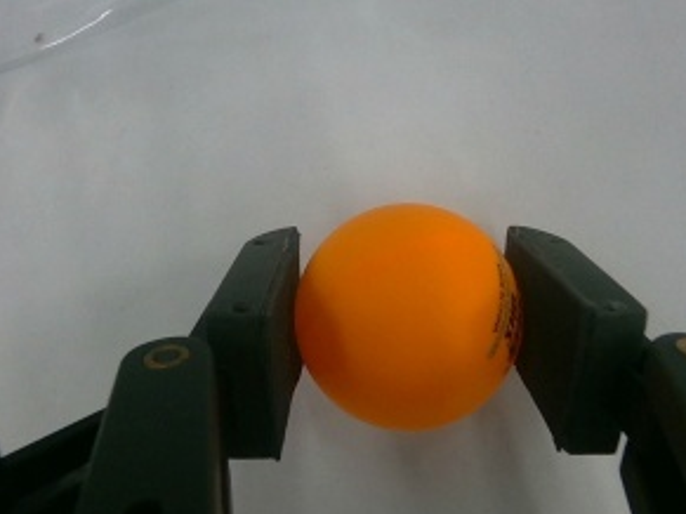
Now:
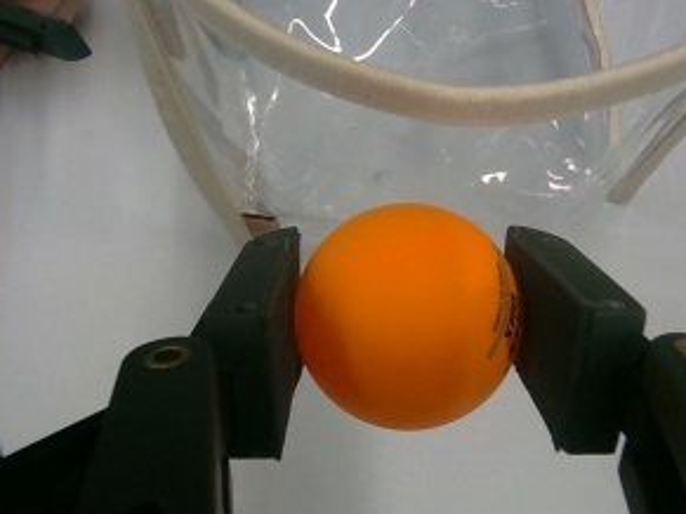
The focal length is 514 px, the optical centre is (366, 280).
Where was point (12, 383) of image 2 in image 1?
out of view
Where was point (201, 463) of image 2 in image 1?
on the gripper
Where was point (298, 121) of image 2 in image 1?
out of view
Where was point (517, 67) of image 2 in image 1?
out of view
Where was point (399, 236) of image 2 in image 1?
moved
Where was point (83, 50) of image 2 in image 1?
out of view
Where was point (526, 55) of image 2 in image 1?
out of view
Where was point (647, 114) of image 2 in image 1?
out of view
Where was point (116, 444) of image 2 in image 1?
on the gripper
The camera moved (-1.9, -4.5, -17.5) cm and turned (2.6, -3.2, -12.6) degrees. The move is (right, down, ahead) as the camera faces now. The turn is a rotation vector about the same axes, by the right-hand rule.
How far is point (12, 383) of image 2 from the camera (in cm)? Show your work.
In image 1: out of view, so can't triangulate
Depth by eye ≈ 30.2 cm
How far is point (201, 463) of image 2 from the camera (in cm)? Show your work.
In image 1: it moves with the camera, so can't triangulate
Depth by eye ≈ 5.5 cm
